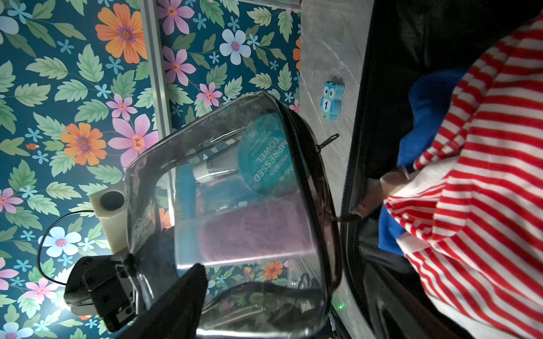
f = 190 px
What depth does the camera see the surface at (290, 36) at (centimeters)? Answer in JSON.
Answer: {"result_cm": 60.8}
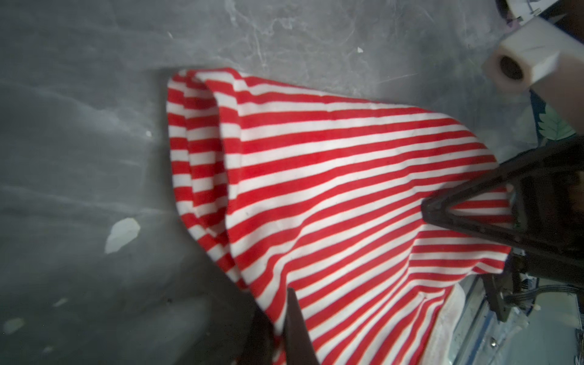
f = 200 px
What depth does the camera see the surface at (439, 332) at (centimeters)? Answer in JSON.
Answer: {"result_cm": 16.7}
